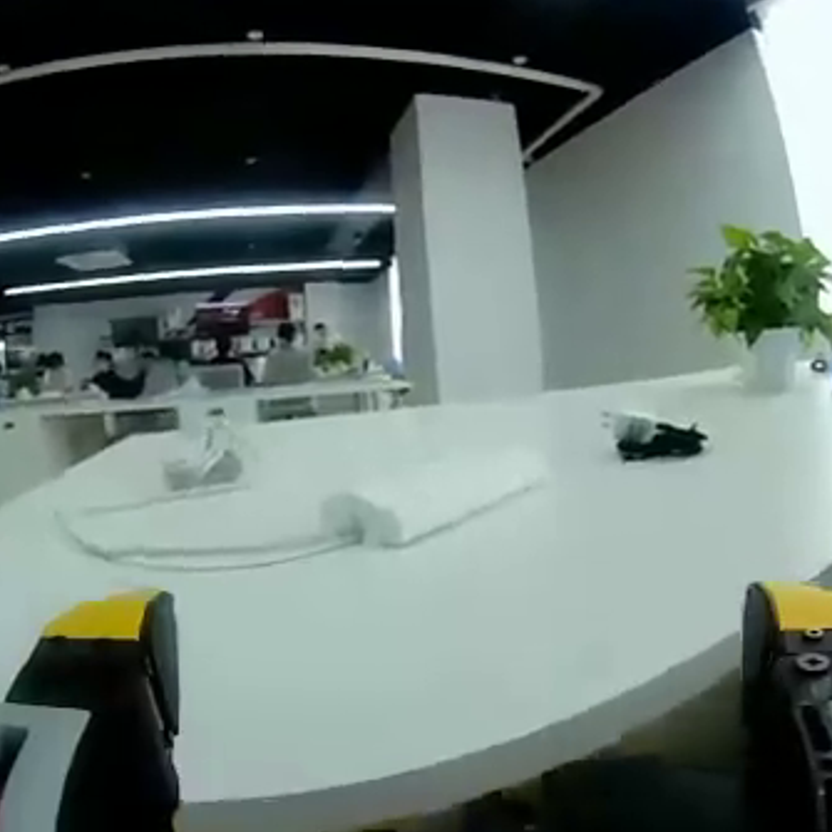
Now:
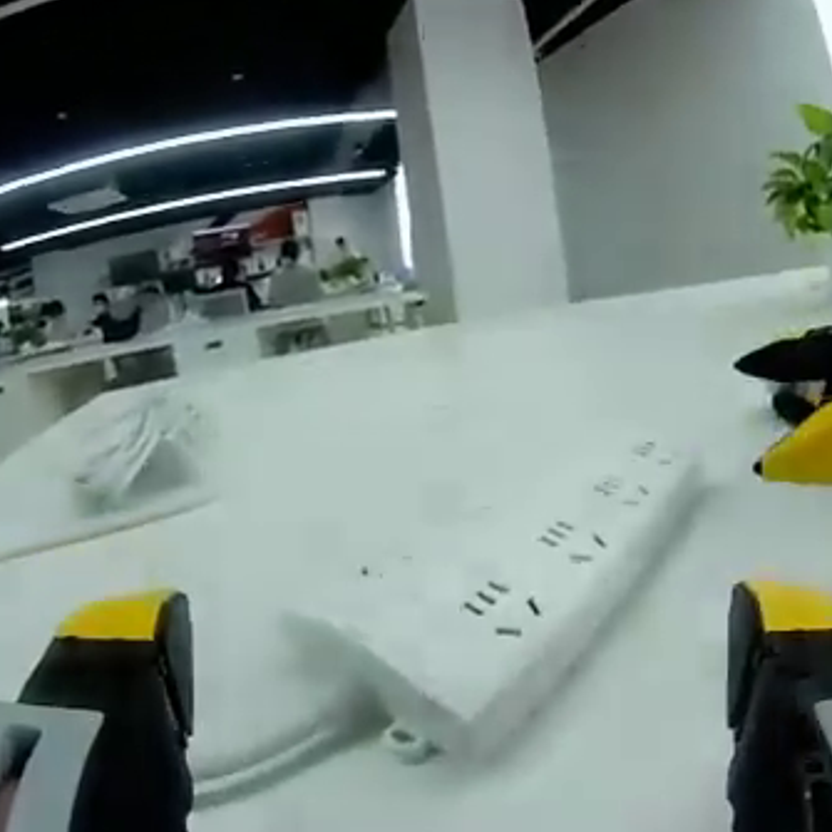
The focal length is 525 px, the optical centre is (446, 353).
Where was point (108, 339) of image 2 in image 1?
[112, 395]
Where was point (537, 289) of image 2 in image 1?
[515, 381]
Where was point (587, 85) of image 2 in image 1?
[570, 190]
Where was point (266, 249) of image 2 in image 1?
[263, 329]
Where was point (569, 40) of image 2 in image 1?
[556, 148]
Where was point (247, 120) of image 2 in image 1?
[255, 201]
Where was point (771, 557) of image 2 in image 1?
[567, 501]
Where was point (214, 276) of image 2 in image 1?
[210, 350]
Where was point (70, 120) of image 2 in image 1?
[92, 180]
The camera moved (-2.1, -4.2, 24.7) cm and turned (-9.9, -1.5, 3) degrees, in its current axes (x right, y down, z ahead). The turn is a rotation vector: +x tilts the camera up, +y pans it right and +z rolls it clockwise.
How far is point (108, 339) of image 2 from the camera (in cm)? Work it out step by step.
Match in image 1: (112, 395)
Lens distortion: too large to triangulate
Depth by eye ≈ 267.8 cm
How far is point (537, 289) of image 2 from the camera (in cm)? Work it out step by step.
Match in image 1: (515, 381)
Lens distortion: small
With the camera's turn undone = (515, 381) rotated by (9.9, 1.5, -3) degrees = (529, 286)
Disparity in x = 529 − 537 = -8 px, too small to triangulate
Depth by eye ≈ 290.5 cm
